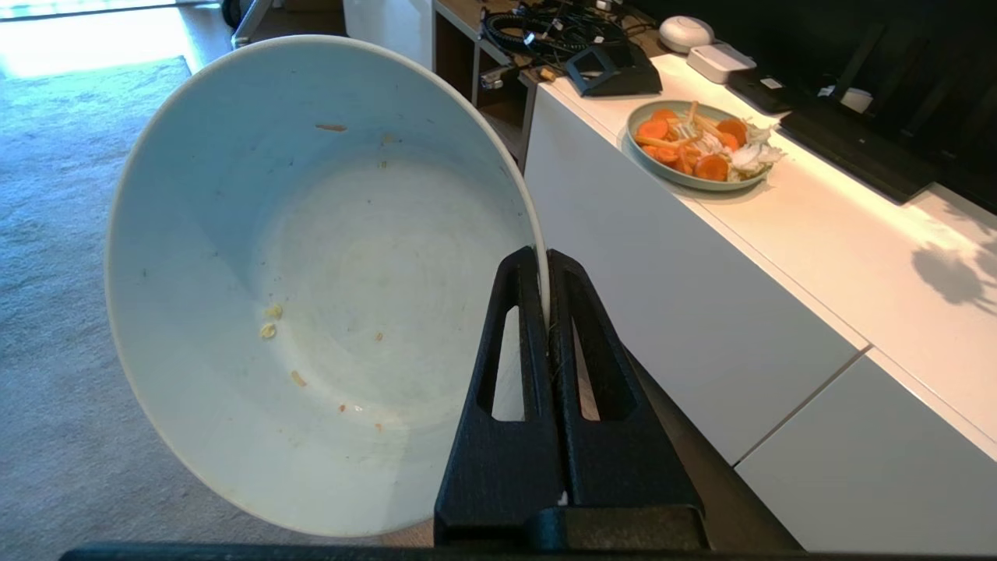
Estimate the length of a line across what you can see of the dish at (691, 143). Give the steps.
Actual size ≈ 19.6 cm
Opposite edges: (628, 124), (770, 168)
Size in the image = √((770 − 628)² + (168 − 124)²) = 149 px
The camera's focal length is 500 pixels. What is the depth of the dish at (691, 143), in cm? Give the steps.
Depth = focal length × actual size / size in the image = 500 × 19.6 / 149 = 65.8 cm
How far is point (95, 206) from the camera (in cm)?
109.9
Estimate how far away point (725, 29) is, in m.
0.936
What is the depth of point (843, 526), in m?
0.593
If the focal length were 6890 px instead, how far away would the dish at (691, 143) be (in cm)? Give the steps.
Depth = focal length × actual size / size in the image = 6890 × 19.6 / 149 = 906.3 cm
